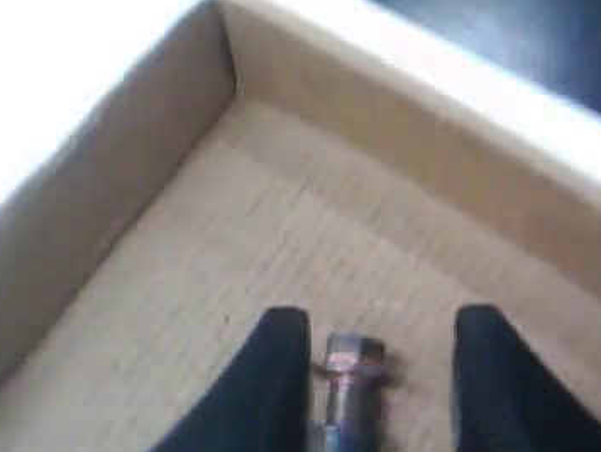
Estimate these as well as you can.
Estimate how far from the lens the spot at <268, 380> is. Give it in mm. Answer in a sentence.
The z-distance from the camera to the spot at <268, 380> is 97 mm.
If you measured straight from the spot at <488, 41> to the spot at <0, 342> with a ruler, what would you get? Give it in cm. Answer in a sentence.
From the spot at <488, 41> to the spot at <0, 342> it is 16.0 cm.
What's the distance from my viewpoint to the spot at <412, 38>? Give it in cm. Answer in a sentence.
The z-distance from the camera to the spot at <412, 38> is 25.2 cm.
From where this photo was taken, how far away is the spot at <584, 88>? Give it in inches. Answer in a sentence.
The spot at <584, 88> appears at a camera distance of 9.6 in.
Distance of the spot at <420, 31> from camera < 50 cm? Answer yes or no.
Yes.
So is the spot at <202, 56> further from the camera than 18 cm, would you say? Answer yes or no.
Yes.
